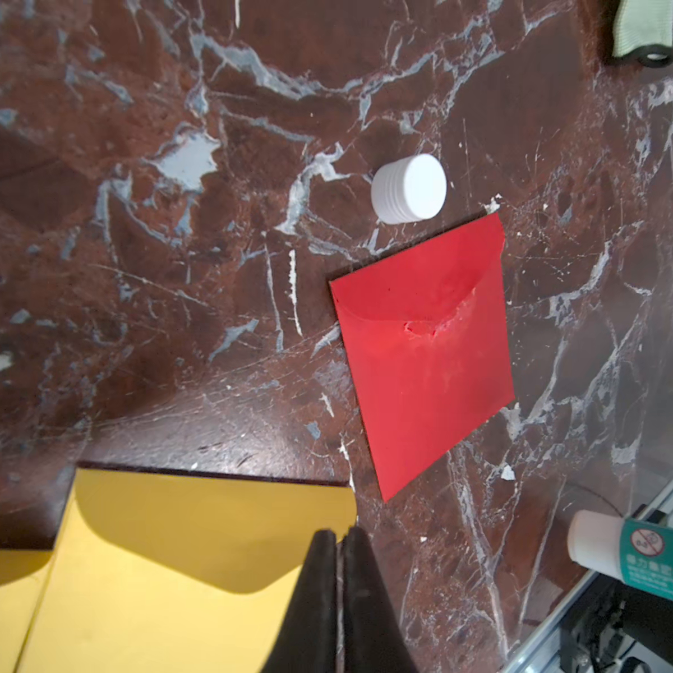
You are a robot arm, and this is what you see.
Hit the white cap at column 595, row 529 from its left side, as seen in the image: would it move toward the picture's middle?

no

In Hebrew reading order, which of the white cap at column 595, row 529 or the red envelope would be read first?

the white cap

